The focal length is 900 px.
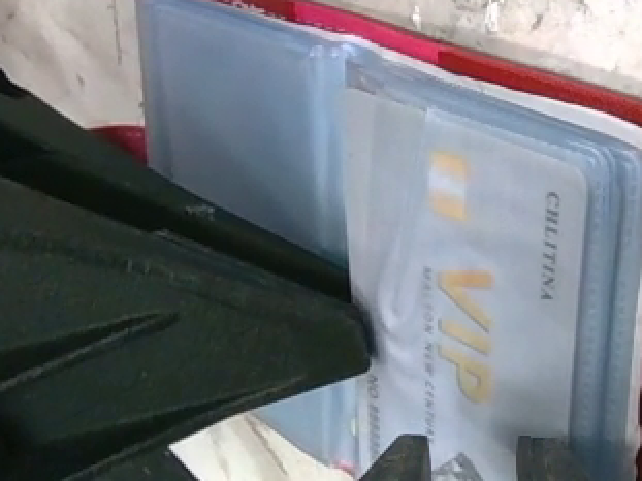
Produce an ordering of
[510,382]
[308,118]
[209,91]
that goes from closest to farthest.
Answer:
[510,382] < [308,118] < [209,91]

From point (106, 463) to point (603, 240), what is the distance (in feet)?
0.342

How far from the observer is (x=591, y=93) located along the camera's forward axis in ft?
0.426

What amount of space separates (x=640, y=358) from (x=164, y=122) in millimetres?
130

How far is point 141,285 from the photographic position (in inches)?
6.48

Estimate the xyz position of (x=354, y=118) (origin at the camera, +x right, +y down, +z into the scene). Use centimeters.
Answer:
(0.7, -2.1, 16.5)

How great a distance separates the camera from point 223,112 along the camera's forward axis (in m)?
0.200

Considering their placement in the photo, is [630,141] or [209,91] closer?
[630,141]

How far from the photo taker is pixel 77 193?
17.6 cm

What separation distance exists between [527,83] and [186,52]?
8.9 cm

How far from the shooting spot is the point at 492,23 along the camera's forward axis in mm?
146

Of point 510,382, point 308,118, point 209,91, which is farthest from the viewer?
point 209,91

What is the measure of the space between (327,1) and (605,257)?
81 millimetres

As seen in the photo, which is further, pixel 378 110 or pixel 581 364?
pixel 378 110

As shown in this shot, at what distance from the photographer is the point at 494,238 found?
14.2 cm

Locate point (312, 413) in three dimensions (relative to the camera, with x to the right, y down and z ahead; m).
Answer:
(-0.001, 0.039, 0.204)

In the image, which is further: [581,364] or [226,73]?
[226,73]

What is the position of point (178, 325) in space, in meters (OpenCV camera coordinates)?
(-0.024, 0.015, 0.168)

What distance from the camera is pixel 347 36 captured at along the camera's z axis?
0.562 ft

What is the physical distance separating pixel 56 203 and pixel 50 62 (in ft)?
0.464

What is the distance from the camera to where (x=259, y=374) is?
0.172 m

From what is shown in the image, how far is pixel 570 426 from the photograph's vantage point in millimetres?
139
